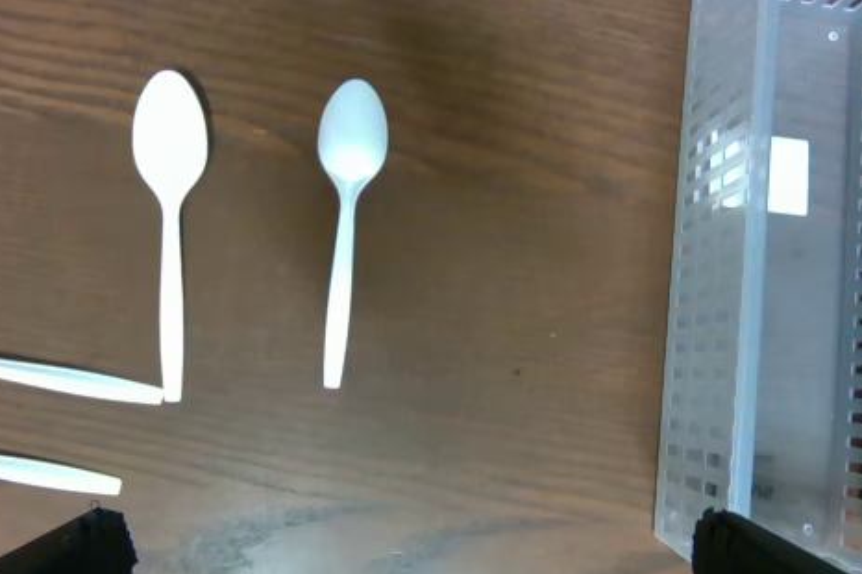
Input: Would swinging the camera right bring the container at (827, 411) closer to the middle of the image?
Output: yes
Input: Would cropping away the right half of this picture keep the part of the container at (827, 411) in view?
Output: no
